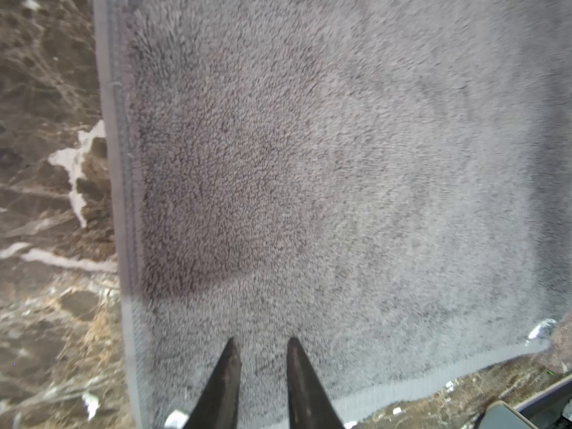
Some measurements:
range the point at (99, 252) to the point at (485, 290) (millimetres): 265
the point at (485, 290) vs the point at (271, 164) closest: point at (271, 164)
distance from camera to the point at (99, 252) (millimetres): 108
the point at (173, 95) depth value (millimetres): 100
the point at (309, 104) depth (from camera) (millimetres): 115
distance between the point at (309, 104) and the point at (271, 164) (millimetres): 32
